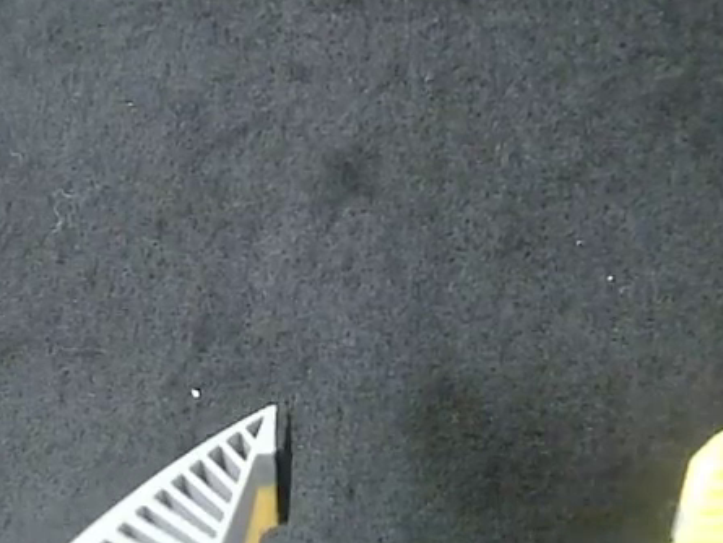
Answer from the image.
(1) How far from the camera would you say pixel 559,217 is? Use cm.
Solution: 15.6 centimeters
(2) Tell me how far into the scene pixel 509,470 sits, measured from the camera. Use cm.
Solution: 14.5 centimeters
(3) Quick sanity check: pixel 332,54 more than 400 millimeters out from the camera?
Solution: No
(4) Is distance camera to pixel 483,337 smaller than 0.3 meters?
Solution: Yes
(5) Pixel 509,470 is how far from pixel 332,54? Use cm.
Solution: 10.5 centimeters
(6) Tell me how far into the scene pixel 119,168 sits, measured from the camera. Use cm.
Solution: 19.2 centimeters
